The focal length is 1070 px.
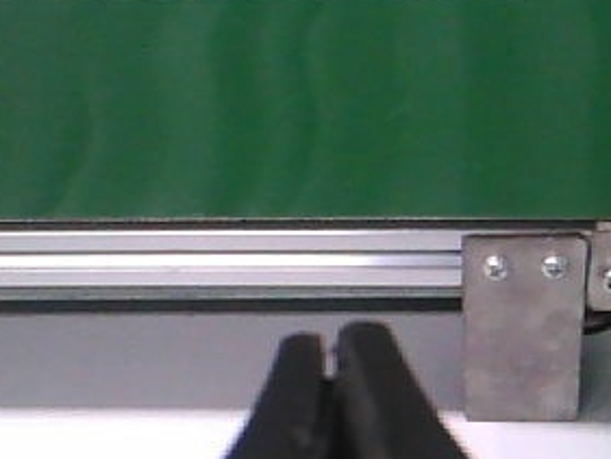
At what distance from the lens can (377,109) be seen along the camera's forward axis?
13.27 inches

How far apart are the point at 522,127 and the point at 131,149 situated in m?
0.120

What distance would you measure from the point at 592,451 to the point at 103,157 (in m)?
0.167

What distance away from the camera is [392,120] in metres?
0.332

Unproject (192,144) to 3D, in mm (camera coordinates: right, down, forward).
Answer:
(-35, -26, 327)

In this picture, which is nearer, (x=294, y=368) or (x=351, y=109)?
(x=294, y=368)

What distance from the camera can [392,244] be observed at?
0.963 feet

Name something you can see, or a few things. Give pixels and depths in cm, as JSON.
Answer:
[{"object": "long green conveyor belt", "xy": [203, 98], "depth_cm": 34.8}]

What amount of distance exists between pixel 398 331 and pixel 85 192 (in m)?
0.111

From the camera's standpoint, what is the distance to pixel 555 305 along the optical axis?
0.976ft

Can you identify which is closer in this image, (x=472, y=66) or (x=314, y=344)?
(x=314, y=344)

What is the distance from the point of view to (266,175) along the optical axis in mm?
312

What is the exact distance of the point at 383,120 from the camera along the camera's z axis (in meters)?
0.332

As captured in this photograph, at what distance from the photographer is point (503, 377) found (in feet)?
1.036

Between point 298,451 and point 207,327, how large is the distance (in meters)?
0.282

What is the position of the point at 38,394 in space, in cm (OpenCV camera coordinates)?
(-8.4, 5.1, 34.7)

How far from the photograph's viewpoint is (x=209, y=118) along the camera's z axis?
0.338 metres

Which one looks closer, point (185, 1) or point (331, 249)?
point (331, 249)
